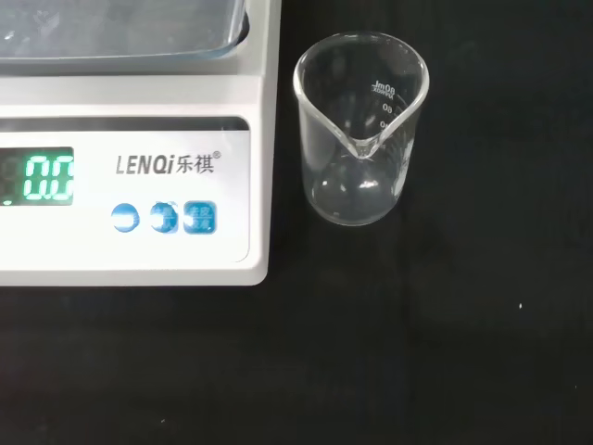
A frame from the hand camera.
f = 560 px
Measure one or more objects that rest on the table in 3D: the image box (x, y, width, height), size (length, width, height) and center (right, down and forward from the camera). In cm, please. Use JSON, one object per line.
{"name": "clear glass beaker", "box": [294, 32, 135, 194], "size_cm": [5.3, 5.2, 7.7], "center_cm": [2.7, -3.7, 25.3]}

